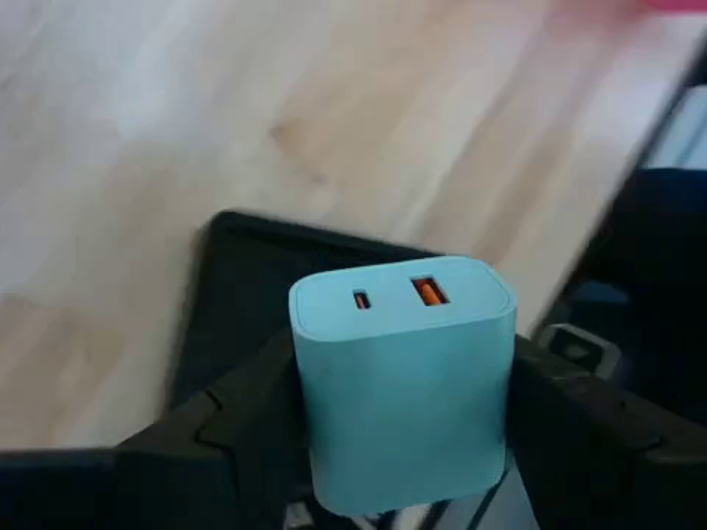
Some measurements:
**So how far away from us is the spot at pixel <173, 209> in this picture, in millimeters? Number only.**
184

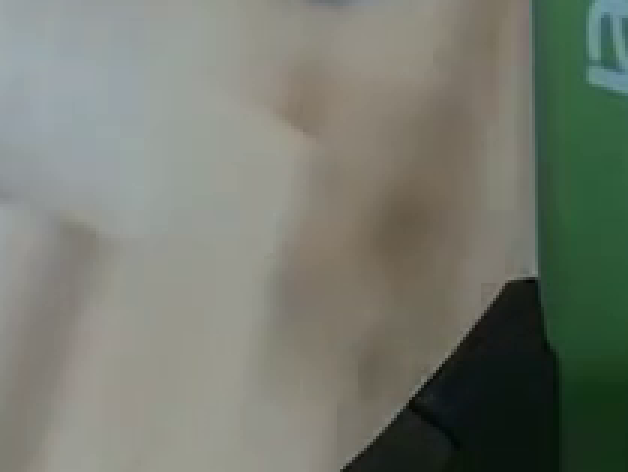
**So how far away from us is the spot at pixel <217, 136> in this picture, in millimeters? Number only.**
293

